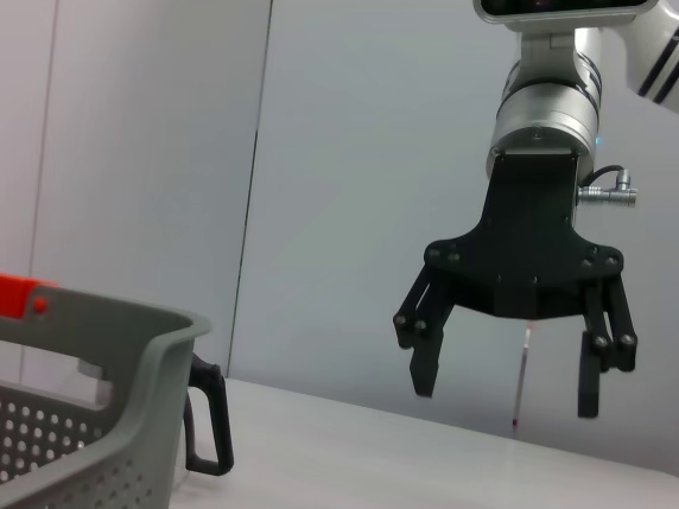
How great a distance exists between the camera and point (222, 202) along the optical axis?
36.26 inches

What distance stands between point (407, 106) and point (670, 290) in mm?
390

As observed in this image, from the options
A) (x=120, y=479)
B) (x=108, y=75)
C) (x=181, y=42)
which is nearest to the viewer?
(x=120, y=479)

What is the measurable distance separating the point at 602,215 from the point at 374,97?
0.320m

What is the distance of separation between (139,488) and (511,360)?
0.673m

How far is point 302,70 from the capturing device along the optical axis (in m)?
0.957

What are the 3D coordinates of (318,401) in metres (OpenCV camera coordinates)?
(-0.026, 0.186, 0.913)

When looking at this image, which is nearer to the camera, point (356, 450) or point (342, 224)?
point (356, 450)

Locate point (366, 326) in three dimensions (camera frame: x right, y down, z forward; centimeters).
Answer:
(3.5, 9.5, 94.8)

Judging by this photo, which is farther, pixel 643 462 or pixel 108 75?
pixel 643 462

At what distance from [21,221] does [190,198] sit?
0.876 feet

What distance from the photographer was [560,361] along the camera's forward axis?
35.66 inches

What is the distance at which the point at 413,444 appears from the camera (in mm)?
796

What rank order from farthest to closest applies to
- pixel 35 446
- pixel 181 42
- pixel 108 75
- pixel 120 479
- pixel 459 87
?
1. pixel 459 87
2. pixel 181 42
3. pixel 108 75
4. pixel 35 446
5. pixel 120 479

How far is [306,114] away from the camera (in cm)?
95.7

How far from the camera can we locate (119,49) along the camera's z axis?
2.256 ft

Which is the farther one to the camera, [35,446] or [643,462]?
[643,462]

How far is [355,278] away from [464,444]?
0.254 metres

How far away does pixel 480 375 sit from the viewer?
0.924 meters

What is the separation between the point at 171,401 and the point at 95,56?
0.433 m

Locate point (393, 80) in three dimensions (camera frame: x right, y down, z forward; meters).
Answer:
(0.069, -0.225, 0.934)

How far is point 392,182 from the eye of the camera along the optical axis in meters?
0.938

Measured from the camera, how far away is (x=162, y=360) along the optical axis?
0.992ft
